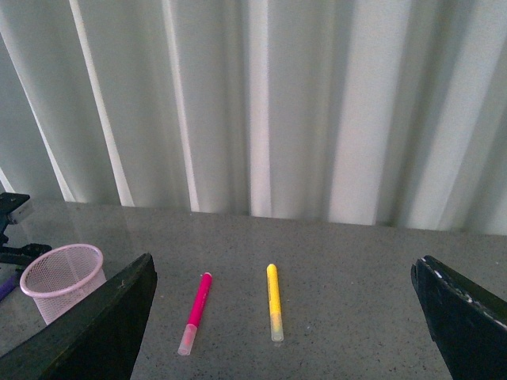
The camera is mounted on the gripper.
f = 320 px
Shift needed to aim at the pink cup at (60, 278), excluding any forward motion? A rough figure will do.
260 millimetres to the left; 229 millimetres down
Along the approach axis only, how far from the fingertips to the pink cup at (60, 278)? A rough figure will do.
220 millimetres
Please report the distance between the lens and the pink pen at (197, 312). A rough figure will do.
432 millimetres
How much should the hand move in the plane normal to the approach direction to point right at the pink pen at (197, 312)? A rough figure will do.
86 millimetres to the left; 288 millimetres down
